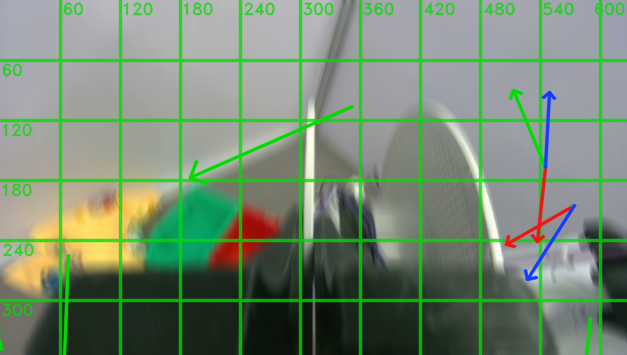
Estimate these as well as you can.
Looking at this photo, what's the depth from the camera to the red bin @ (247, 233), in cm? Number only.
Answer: 74.0
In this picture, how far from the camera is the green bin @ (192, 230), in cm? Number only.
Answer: 71.9
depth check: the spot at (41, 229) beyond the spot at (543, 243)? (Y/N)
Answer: N.
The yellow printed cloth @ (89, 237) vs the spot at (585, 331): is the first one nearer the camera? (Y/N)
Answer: N.
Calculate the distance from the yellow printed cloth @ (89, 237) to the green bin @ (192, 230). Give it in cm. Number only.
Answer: 19.7
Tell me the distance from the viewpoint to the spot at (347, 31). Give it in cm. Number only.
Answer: 87.5
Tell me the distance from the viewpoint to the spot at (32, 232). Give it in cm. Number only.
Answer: 61.8
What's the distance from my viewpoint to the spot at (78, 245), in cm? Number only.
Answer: 62.5
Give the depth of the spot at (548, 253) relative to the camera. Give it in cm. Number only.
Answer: 38.9
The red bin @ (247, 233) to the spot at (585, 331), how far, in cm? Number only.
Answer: 60.5
